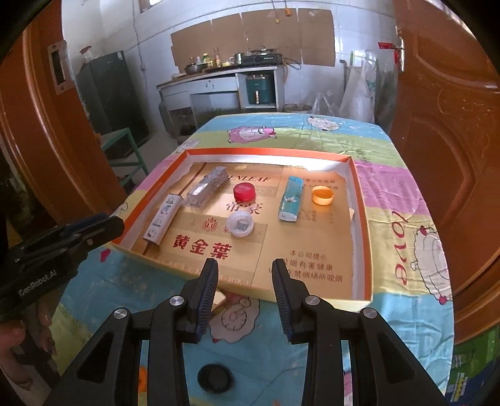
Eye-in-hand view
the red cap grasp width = 29 mm
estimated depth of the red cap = 261 mm
